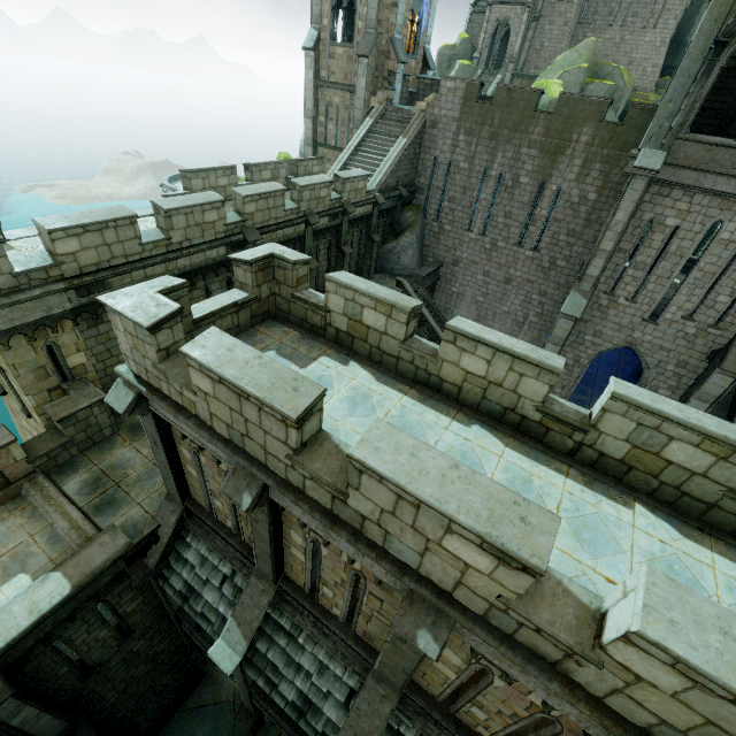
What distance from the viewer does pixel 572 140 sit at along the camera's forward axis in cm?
1853

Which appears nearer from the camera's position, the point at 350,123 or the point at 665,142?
the point at 665,142

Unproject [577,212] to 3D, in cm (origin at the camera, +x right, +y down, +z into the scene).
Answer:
(1127, -837, 1977)

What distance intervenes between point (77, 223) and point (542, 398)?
11.4 metres

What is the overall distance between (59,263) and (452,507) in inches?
432

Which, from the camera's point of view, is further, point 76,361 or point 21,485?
point 76,361

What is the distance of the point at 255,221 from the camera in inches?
548

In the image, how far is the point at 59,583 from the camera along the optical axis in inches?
311

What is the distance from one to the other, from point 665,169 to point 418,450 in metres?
17.6

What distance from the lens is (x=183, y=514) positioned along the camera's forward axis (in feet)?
31.9

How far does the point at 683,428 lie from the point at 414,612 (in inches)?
182

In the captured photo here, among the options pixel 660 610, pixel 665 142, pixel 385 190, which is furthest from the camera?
pixel 385 190

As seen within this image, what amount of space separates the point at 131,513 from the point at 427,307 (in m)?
18.5

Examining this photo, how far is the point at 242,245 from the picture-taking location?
13.9 m

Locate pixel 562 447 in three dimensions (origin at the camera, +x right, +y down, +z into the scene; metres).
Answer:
(3.47, 1.42, 6.56)

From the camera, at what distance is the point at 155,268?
11406mm

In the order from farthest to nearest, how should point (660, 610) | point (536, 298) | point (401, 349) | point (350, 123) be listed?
point (350, 123) > point (536, 298) > point (401, 349) > point (660, 610)

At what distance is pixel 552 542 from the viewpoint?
3.57 meters

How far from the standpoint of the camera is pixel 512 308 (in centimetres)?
2370

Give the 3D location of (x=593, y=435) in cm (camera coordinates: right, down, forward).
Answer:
(376, 112, 612)

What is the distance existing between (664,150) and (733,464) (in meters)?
14.8

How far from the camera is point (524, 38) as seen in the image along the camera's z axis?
41219 mm

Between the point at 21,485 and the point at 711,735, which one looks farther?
the point at 21,485
